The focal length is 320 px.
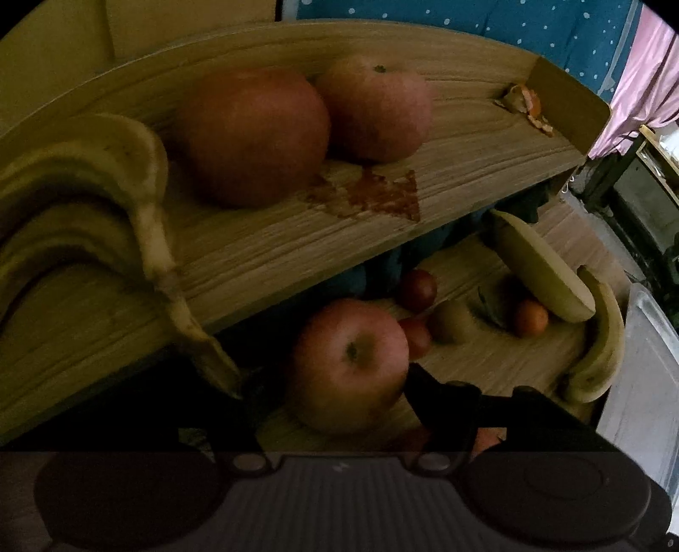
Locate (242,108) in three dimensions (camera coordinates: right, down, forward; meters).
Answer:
(-0.037, -0.069, 0.098)

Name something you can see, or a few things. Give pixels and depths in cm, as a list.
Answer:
- apple (348, 365): 13.0 cm

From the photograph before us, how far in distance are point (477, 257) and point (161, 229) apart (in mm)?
219

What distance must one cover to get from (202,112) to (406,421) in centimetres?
18.2

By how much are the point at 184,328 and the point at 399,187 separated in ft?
0.41

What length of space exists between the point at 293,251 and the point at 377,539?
114mm

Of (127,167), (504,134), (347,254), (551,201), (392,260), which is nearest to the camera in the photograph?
(127,167)

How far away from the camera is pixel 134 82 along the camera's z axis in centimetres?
9.5

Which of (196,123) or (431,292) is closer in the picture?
(196,123)

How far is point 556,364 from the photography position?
0.20 m

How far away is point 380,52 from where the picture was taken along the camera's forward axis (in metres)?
0.16

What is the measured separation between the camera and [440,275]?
0.22 m

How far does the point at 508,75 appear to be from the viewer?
0.23 meters

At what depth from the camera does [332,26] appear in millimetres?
129

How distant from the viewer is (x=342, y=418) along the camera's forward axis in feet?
0.42

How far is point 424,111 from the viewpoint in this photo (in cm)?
13.7

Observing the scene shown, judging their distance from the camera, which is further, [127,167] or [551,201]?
[551,201]

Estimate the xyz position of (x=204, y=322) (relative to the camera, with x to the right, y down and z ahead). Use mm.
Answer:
(-52, 11, 112)
